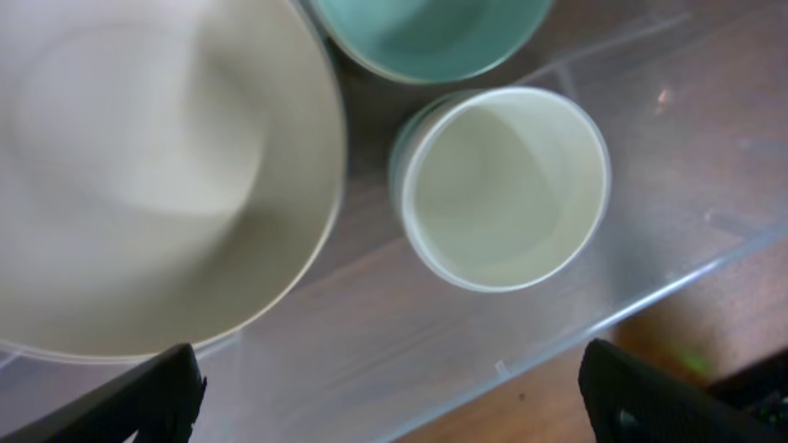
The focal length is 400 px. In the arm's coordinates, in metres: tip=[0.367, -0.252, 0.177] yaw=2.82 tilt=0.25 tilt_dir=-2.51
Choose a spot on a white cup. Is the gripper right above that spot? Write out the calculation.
White cup: pixel (499, 167)
Where the gripper would land: (354, 204)
Error right in the picture ~ 0.075 m
Error up in the picture ~ 0.032 m
Picture right, in the arm's axes = (cos(yaw), sin(yaw)) = (cos(2.82), sin(2.82)) = (-0.949, 0.316)
Picture up, in the arm's axes = (-sin(yaw), cos(yaw)) = (-0.316, -0.949)
Move = error right * picture right + error up * picture up = 0.075 * (-0.949, 0.316) + 0.032 * (-0.316, -0.949) = (-0.081, -0.007) m
New position = tip + move = (0.367, -0.252) + (-0.081, -0.007) = (0.286, -0.259) m
Length of the move = sqrt((-0.081)**2 + (-0.007)**2) = 0.081 m
Lined up (within 0.02 m)? 0.081 >= 0.02, so no
